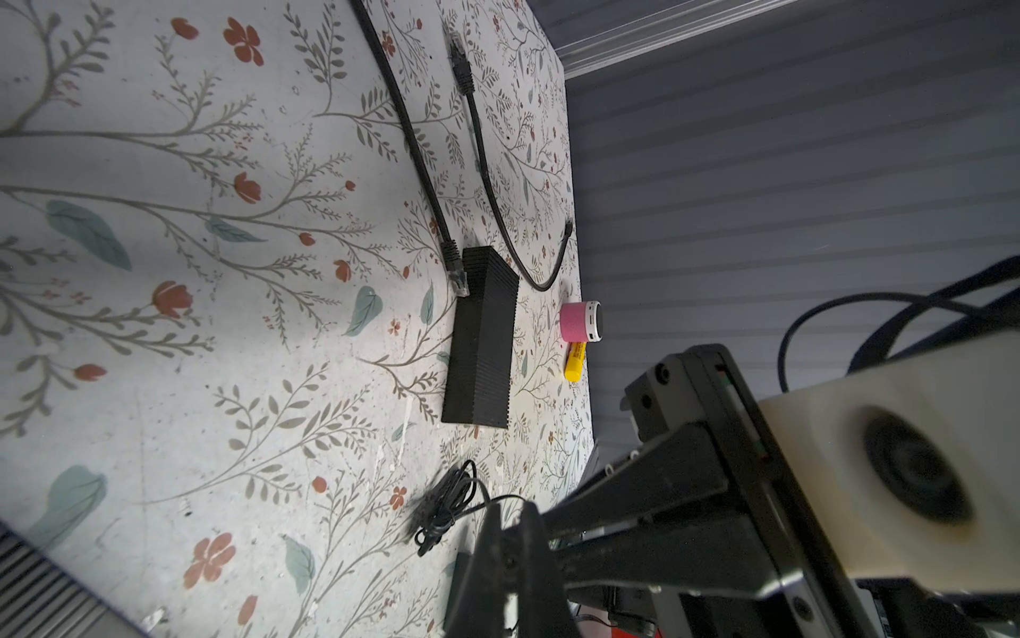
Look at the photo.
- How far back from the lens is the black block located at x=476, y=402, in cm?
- Close to 27 centimetres.
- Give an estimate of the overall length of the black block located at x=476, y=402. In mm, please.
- Around 135 millimetres, longest side.
